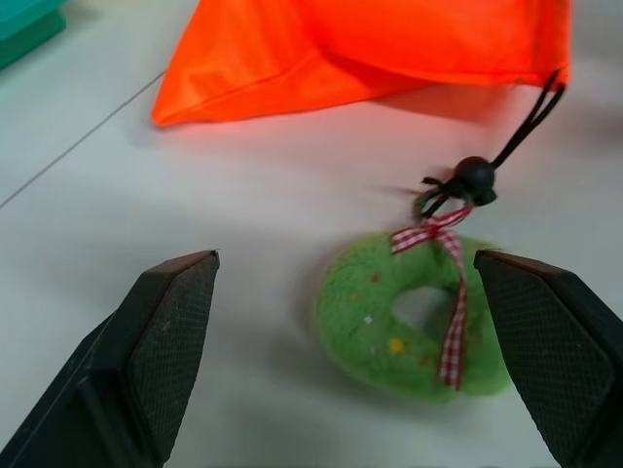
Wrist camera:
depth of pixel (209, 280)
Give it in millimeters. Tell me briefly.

Pixel (209, 280) sits 99 millimeters from the camera.

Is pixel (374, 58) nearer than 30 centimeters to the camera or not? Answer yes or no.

yes

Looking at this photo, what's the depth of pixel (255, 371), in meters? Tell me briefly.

The depth of pixel (255, 371) is 0.127 meters.

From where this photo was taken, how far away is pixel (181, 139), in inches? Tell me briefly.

Pixel (181, 139) lies at roughly 7.7 inches from the camera.

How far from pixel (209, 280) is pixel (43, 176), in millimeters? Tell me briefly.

The straight-line distance between pixel (43, 176) and pixel (209, 280) is 143 millimeters.

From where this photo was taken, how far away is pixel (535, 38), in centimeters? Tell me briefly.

From the lens, pixel (535, 38) is about 14.8 centimeters away.

